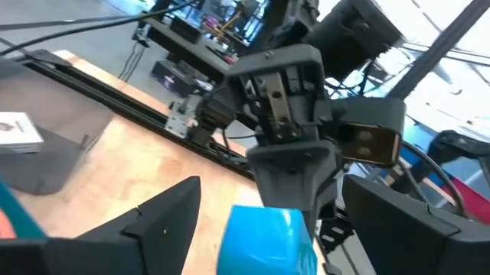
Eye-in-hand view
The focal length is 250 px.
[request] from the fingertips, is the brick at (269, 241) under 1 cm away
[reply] no
